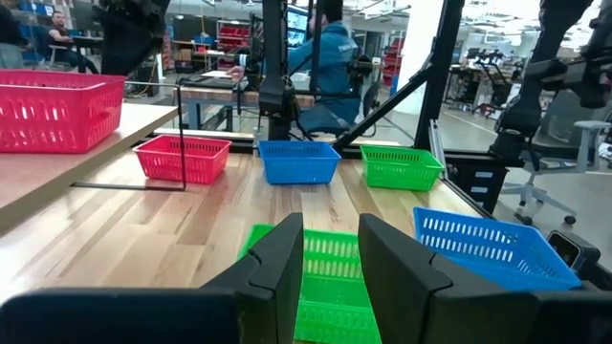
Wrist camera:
In this image, how far are the gripper's fingertips from the tilted green basket near (329, 277)? I need it in cm.
roughly 27.6cm
